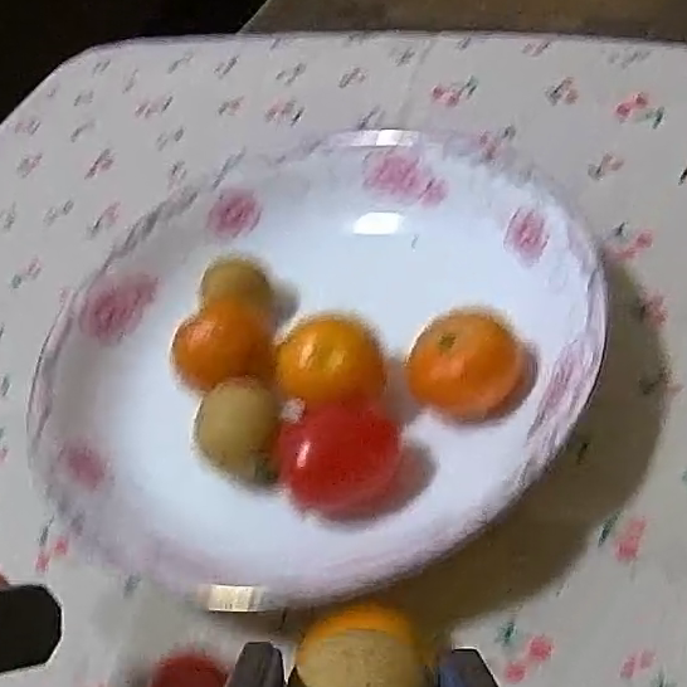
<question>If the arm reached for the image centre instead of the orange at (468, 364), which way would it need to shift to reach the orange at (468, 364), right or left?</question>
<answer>right</answer>
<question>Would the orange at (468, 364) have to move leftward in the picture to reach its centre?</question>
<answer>yes</answer>
